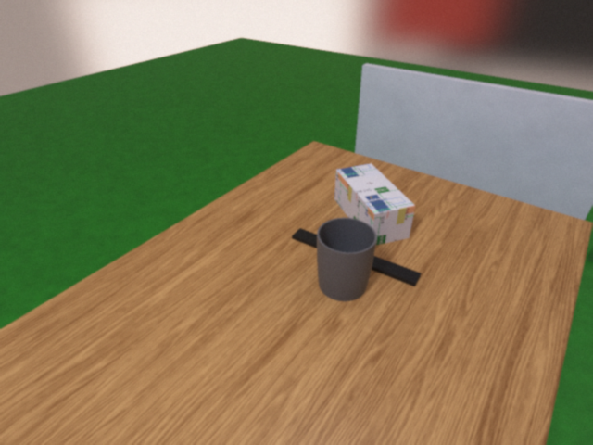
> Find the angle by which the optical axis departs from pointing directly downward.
54°
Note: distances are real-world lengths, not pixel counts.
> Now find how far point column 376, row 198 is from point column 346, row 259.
0.157 metres
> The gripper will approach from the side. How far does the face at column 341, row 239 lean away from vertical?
2°
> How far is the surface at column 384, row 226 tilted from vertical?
0°
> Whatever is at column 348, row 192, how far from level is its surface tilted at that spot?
89°
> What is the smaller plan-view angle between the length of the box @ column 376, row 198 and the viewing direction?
18°
